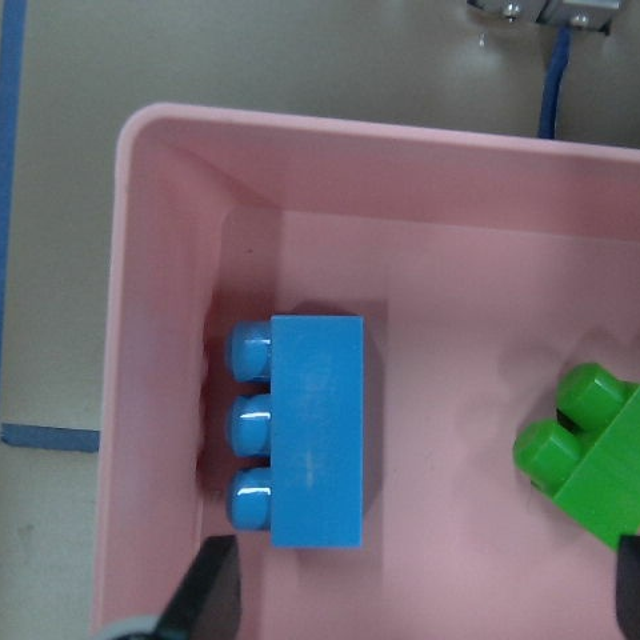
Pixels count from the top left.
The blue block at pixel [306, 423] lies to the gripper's left.
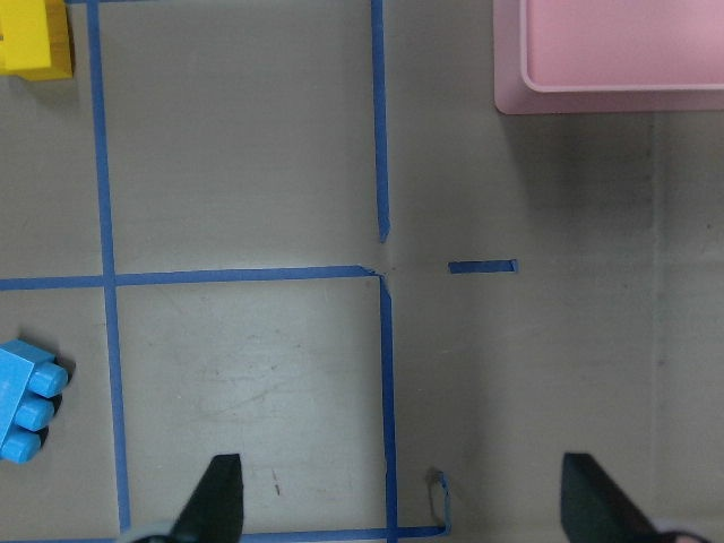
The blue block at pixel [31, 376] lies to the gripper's left.
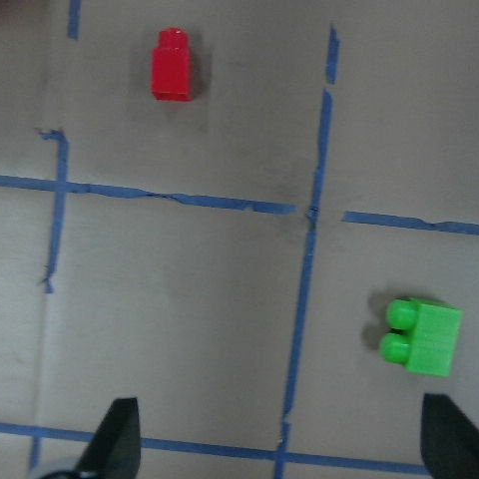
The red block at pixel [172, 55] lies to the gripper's left.
